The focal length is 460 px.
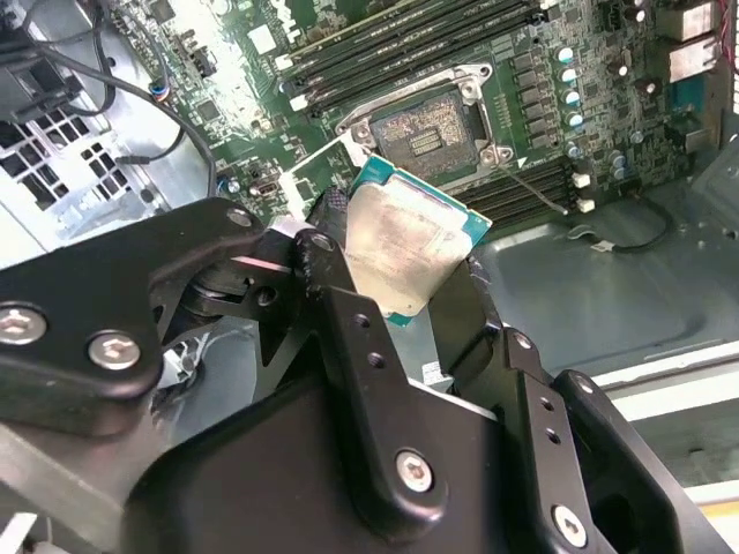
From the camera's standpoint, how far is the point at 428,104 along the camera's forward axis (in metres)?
0.283

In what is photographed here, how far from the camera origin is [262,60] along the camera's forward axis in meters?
0.274

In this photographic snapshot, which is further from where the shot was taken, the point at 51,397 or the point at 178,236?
the point at 178,236

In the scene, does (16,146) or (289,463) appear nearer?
(289,463)

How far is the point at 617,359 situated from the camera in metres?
0.227

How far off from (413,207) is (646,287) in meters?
0.189

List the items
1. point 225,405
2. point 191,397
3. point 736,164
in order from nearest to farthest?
point 736,164
point 225,405
point 191,397

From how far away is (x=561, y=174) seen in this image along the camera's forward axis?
0.308 m

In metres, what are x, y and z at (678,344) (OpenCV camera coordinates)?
(0.151, 0.034, 0.221)

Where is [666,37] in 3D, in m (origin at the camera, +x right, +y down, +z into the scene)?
(0.165, -0.131, 0.250)

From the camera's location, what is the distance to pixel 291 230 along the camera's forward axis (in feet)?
0.400

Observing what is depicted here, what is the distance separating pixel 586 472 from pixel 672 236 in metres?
0.233

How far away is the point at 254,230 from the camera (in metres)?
0.104

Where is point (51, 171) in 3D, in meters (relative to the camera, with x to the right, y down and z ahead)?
(-0.185, -0.061, 0.266)

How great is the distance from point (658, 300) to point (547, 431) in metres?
0.204

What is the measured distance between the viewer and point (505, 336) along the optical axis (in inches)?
4.69

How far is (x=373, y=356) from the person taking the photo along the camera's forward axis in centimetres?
8.0

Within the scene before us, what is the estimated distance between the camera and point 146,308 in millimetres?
69

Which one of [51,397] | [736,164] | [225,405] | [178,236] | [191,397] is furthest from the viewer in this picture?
[191,397]

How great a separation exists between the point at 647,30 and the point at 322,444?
30.4 cm

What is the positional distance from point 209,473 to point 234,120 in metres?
0.278

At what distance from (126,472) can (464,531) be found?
46 millimetres

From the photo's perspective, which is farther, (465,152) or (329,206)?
(465,152)
